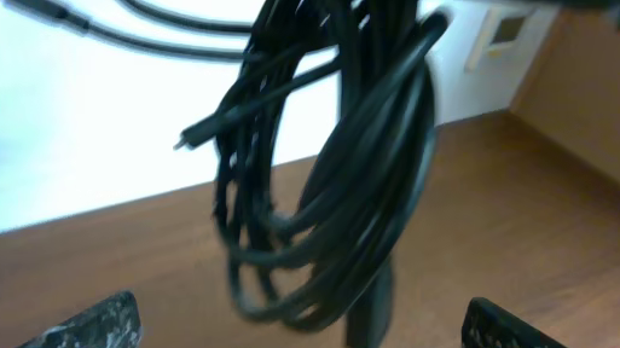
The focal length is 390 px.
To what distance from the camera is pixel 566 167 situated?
0.840 m

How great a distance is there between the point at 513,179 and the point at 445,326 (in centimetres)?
39.9

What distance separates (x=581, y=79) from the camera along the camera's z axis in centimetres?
84.9

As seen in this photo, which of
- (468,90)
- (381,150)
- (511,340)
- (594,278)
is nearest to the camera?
(511,340)

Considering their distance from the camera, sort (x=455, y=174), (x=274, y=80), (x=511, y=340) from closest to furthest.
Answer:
(x=511, y=340) < (x=274, y=80) < (x=455, y=174)

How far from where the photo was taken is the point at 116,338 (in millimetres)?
82

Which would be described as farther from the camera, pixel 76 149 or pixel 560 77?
pixel 560 77

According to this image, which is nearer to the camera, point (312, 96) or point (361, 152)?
point (361, 152)

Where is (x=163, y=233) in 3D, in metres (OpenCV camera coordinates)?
(-0.210, 0.086, 0.563)

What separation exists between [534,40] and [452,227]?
0.517 meters

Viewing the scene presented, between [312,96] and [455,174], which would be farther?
[455,174]

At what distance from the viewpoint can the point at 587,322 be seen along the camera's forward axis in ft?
1.788

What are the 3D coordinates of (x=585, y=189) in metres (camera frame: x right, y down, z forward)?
(0.557, 0.031, 0.787)

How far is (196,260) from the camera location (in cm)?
53.7

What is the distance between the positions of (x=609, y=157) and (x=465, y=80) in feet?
1.148

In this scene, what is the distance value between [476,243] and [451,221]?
0.176 ft

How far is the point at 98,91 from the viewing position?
0.477 meters

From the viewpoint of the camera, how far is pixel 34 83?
0.436 metres

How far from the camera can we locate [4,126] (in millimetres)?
448

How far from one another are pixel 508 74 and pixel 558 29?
5.29 inches

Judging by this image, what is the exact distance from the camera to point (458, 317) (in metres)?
0.524

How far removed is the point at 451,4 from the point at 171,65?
0.484 metres

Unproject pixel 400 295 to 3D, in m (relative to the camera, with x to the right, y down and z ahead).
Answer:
(0.125, 0.167, 0.538)
